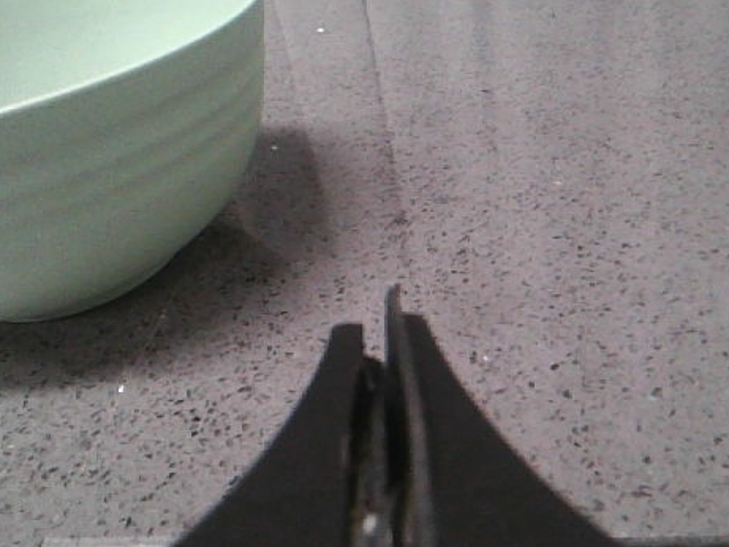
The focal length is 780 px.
Is the gripper pointing at the bowl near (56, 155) tightly enough, meaning within 4.5cm? Answer yes or no.
no

From where this photo was taken, how far away is the bowl (centimetres)?
21.6cm from the camera.

